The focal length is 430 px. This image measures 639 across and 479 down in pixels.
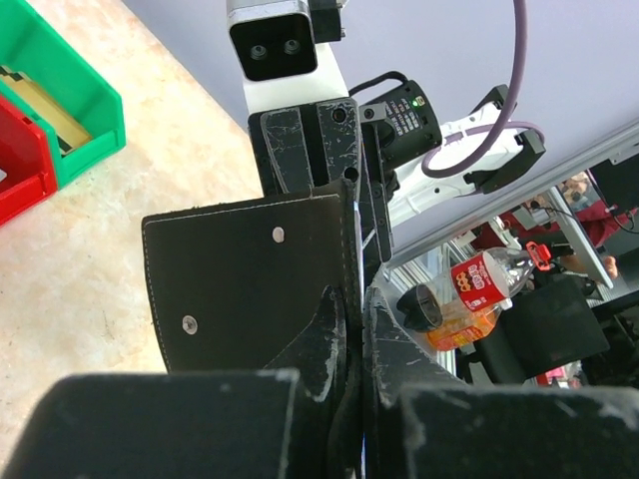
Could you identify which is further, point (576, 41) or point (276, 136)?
point (576, 41)

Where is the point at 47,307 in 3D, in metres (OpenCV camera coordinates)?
(-0.260, 0.066, 0.435)

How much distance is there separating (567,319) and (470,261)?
7.318ft

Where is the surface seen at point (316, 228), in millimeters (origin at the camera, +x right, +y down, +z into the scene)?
(-1, -4, 146)

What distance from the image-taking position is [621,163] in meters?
0.870

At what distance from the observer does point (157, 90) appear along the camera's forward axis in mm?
704

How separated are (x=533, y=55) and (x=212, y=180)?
58.4 cm

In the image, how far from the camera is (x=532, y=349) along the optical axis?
263.2 centimetres

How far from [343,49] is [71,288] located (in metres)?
0.585

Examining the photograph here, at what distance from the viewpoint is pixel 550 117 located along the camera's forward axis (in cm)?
76.6

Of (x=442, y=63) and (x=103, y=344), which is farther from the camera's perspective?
(x=442, y=63)

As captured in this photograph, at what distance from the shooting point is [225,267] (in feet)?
0.591

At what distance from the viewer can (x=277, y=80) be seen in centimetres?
24.7

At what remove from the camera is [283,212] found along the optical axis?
160 mm

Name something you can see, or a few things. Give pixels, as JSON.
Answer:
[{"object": "tan card", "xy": [51, 115]}]

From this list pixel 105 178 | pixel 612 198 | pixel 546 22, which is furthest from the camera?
pixel 612 198

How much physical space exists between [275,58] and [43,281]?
352mm

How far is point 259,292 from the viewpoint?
0.553ft
